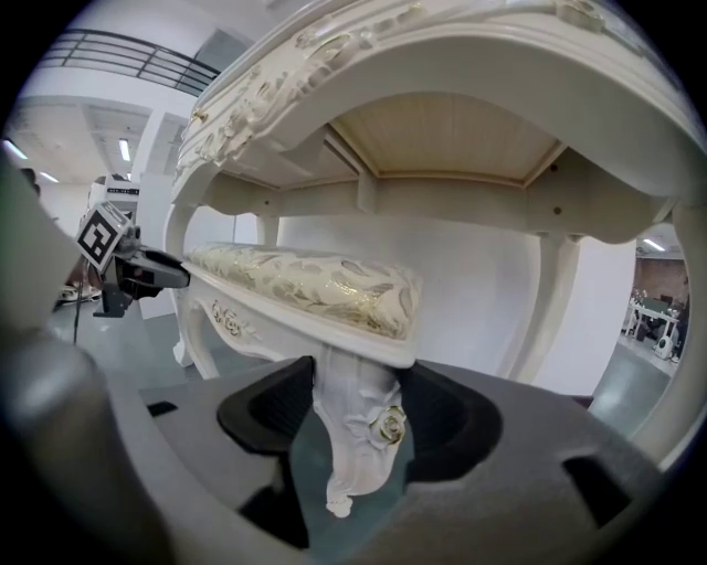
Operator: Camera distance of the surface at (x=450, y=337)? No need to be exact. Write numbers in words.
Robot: Four hundred twenty-two millimetres.
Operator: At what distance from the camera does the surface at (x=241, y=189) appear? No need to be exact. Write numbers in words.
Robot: Four hundred fifty-five millimetres.
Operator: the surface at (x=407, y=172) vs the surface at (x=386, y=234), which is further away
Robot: The surface at (x=386, y=234).
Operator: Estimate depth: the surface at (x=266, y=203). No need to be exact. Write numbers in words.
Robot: Five hundred thirty-eight millimetres.
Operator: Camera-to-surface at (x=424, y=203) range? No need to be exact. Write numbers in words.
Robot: Three hundred thirty-eight millimetres.
